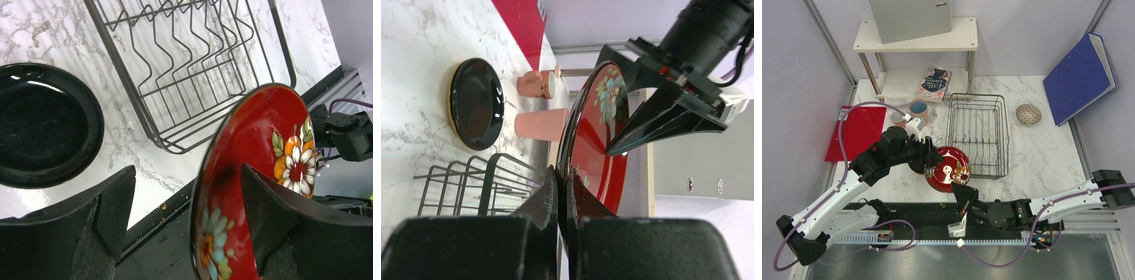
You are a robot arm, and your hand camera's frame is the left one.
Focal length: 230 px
end effector lateral offset to the black plate located at <40, 125>: Left by 18.5 centimetres
remaining stroke from fingertips to the black plate located at <40, 125>: 11.6 centimetres
